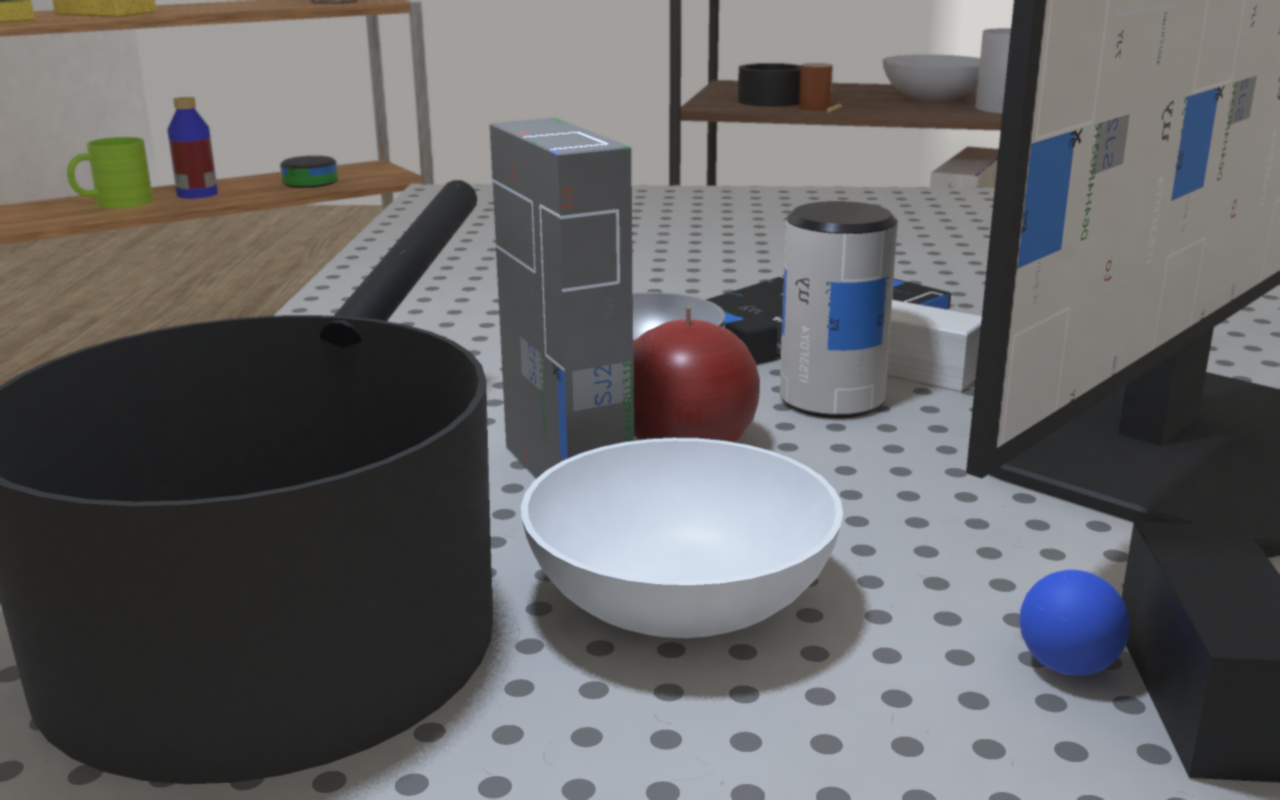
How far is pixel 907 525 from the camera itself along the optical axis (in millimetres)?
638

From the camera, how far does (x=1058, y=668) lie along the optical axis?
19.83 inches

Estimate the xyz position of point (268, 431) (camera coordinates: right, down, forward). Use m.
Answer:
(-0.181, 0.015, 0.610)

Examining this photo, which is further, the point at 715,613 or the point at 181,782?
the point at 715,613

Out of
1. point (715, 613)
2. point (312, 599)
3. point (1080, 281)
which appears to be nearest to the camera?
point (312, 599)

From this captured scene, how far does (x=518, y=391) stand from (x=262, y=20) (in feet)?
4.18

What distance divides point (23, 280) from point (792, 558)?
4.35m

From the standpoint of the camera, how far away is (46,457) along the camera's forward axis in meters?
0.54

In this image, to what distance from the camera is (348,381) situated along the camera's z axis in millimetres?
600

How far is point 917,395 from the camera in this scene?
80.2 centimetres

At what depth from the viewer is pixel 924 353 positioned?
0.81 metres

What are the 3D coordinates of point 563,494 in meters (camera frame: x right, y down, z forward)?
(-0.036, 0.045, 0.593)

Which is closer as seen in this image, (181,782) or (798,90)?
(181,782)

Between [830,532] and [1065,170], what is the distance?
17.5 cm

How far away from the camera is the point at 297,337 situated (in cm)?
59.5

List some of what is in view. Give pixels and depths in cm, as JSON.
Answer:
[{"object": "block", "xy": [933, 346], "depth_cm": 80.6}, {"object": "ball", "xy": [1074, 622], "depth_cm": 49.3}]

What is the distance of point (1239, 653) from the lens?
1.429 ft

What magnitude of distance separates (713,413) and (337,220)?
462.0 centimetres
